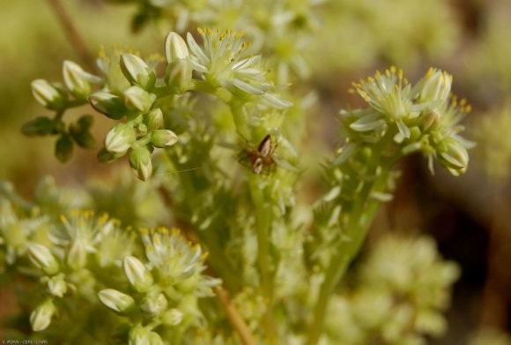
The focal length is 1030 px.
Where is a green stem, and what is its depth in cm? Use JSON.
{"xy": [263, 255], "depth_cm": 14.4}
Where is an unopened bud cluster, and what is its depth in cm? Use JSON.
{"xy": [144, 94], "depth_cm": 12.5}
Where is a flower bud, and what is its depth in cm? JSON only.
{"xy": [76, 79], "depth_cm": 14.2}
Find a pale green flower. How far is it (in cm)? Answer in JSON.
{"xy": [231, 63], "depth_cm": 13.1}
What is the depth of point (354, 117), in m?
0.14
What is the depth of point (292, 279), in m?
0.16
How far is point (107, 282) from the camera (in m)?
0.14
